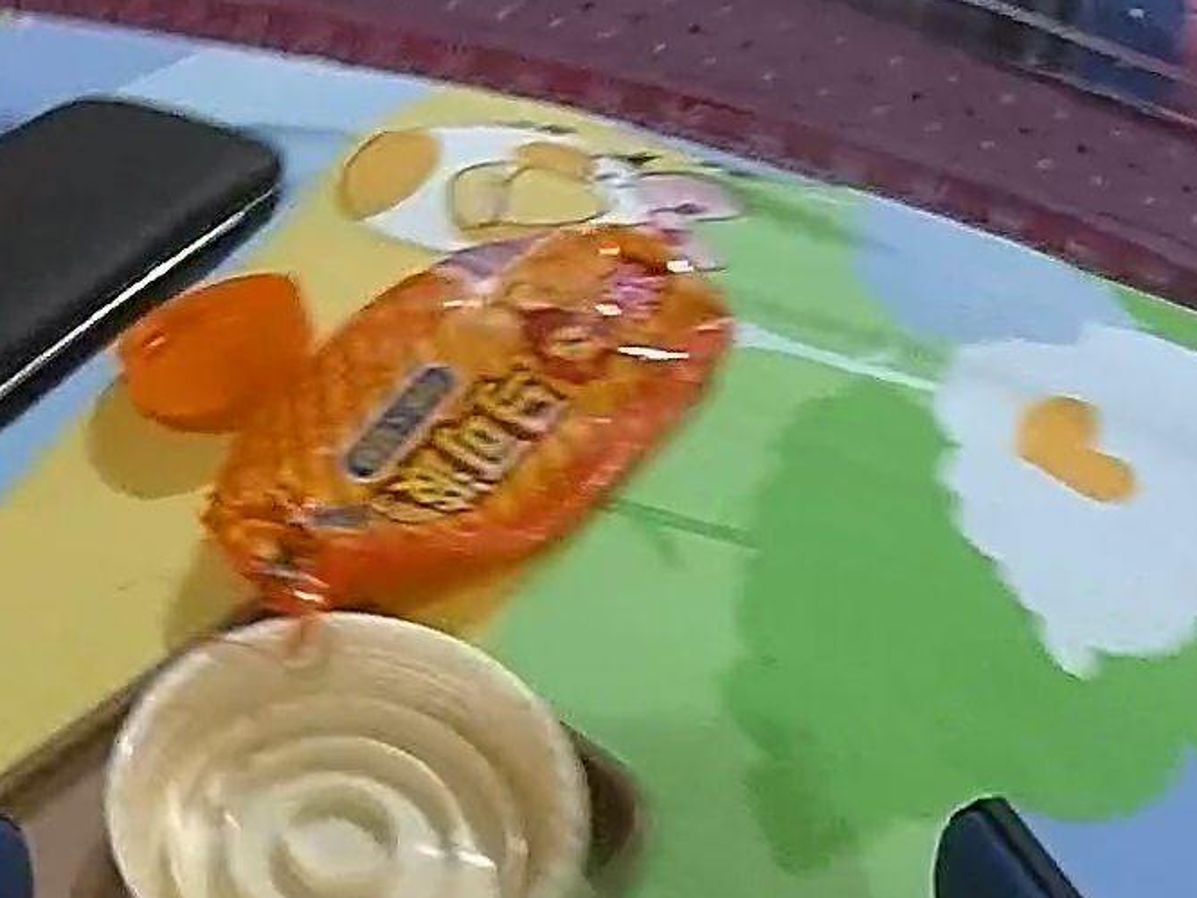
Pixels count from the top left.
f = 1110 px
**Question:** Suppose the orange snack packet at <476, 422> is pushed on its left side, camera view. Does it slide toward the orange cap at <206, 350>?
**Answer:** no

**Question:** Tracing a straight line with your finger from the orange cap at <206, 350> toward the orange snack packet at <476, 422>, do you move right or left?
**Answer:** right

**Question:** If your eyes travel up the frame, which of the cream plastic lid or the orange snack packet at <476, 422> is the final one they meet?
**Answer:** the orange snack packet

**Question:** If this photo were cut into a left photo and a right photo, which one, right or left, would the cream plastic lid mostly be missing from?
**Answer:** right

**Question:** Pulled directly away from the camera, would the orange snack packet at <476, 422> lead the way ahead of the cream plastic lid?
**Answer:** yes

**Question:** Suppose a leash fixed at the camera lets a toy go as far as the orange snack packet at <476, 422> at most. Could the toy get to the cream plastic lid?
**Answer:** yes

